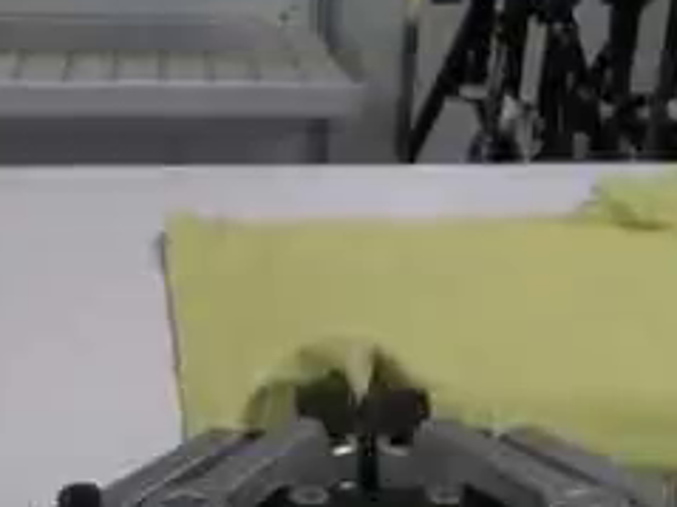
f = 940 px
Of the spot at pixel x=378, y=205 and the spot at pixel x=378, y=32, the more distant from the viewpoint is the spot at pixel x=378, y=32.
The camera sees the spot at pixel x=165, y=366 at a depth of 16.5 in.
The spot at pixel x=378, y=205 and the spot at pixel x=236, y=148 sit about 33.2 in from each other.
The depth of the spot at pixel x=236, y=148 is 56.2 in.
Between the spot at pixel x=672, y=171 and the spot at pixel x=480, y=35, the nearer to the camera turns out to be the spot at pixel x=672, y=171.
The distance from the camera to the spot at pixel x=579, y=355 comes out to 17.4 in.
